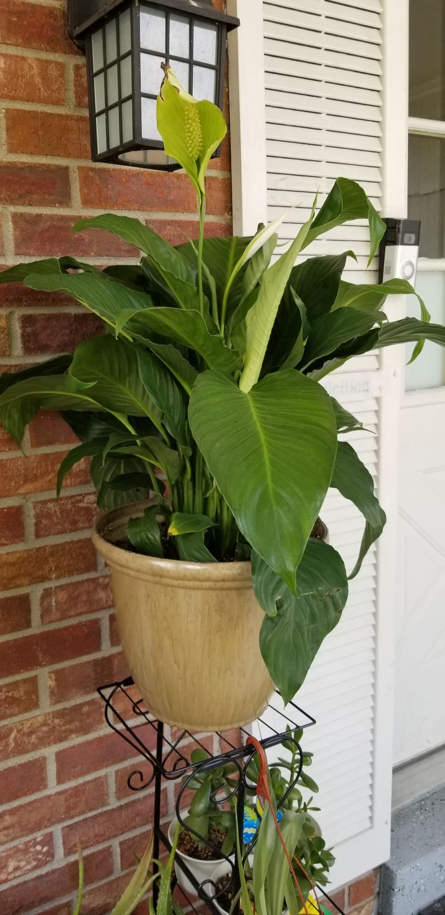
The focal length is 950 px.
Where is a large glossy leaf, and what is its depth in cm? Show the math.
Pixel: (267, 456)
Endpoints: (229, 376), (293, 590)
Apparent size = sqrt((293 - 229)**2 + (590 - 376)**2) = 223 px
Actual size ~ 28.0 cm
Depth = focal length * actual size / apparent size = 950 * 28.0 / 223 = 119.3 cm
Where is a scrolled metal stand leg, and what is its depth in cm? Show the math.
Pixel: (156, 811)
Endpoints: (155, 909), (160, 721)
Apparent size = sqrt((160 - 155)**2 + (909 - 721)**2) = 188 px
Actual size ~ 33.8 cm
Depth = focal length * actual size / apparent size = 950 * 33.8 / 188 = 170.8 cm
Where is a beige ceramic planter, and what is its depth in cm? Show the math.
Pixel: (188, 633)
Endpoints: (109, 512), (244, 723)
Apparent size = sqrt((244 - 109)**2 + (723 - 512)**2) = 250 px
Actual size ~ 38.1 cm
Depth = focal length * actual size / apparent size = 950 * 38.1 / 250 = 144.8 cm
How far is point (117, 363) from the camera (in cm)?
143.9
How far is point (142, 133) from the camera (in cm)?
146.5
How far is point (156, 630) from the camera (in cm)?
145.6
